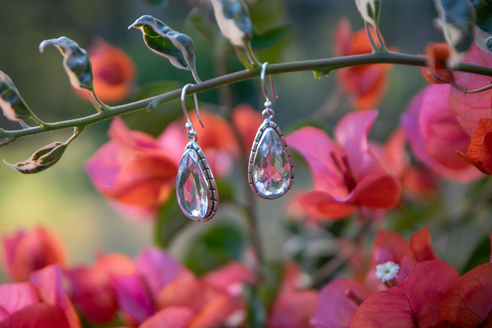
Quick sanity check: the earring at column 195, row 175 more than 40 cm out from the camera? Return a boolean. false
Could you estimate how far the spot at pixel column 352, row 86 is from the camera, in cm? 31.8
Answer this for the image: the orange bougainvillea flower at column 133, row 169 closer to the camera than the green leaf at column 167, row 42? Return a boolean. false
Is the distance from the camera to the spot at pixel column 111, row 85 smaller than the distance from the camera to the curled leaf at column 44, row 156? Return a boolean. false
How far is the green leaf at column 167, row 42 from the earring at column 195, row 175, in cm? 3.9
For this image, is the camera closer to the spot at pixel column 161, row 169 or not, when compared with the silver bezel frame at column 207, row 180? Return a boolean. false
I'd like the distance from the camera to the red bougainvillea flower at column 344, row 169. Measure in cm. 21.1
